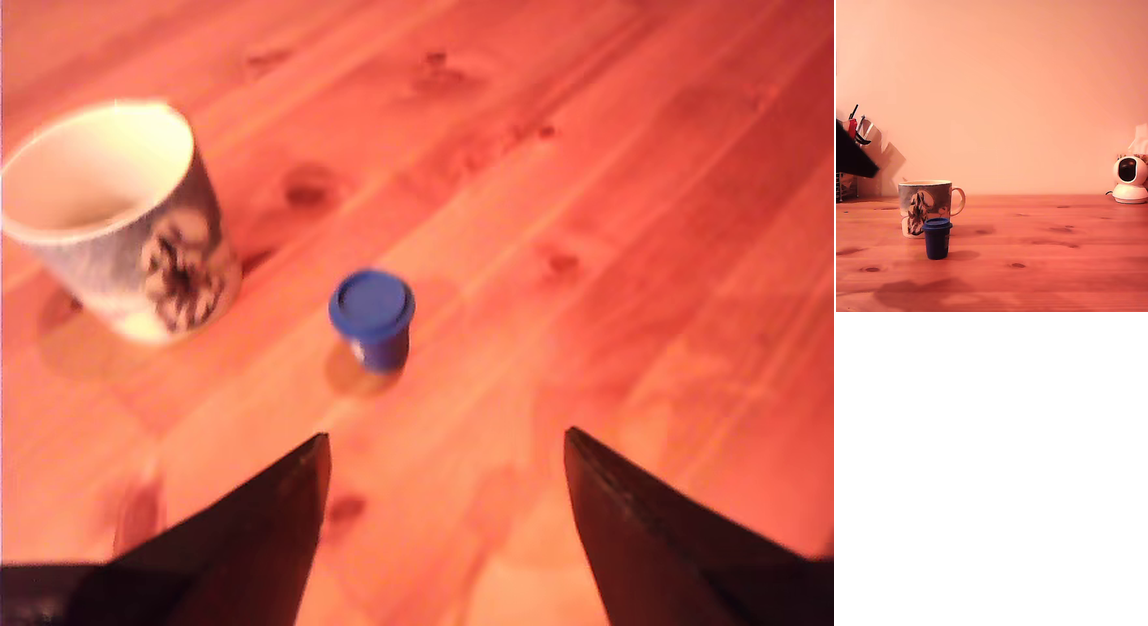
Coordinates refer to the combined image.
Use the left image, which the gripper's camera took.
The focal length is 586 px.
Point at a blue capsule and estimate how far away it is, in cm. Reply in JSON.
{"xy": [372, 317], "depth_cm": 23.8}
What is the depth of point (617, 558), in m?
0.097
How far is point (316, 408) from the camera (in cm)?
26.2
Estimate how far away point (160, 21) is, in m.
0.468
